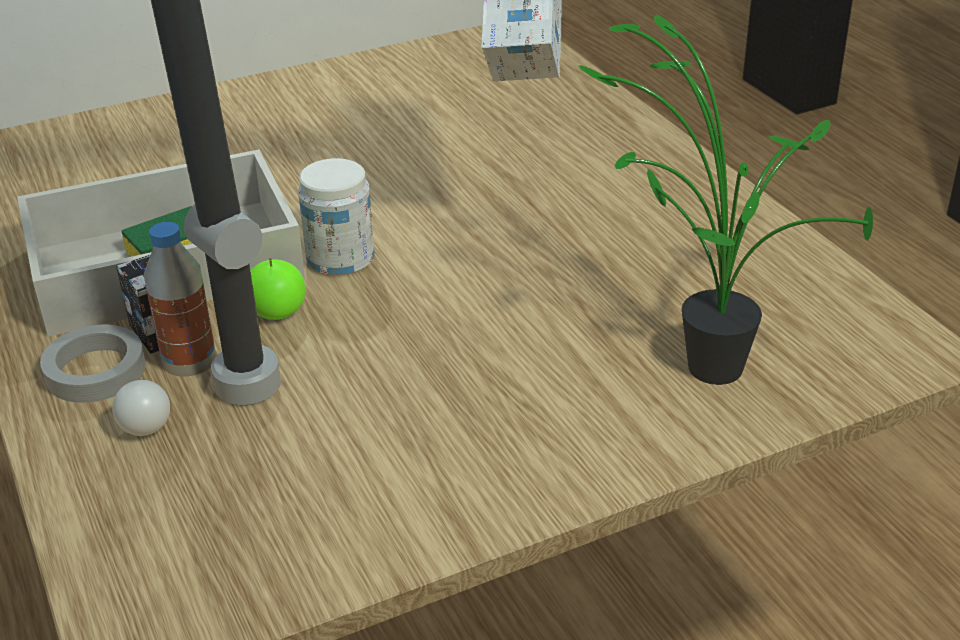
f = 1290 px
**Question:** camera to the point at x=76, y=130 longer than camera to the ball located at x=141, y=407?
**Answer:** yes

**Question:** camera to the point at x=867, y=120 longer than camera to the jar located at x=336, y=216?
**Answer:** yes

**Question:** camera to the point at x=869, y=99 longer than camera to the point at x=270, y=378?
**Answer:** yes

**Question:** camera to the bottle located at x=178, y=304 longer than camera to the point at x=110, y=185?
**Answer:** no

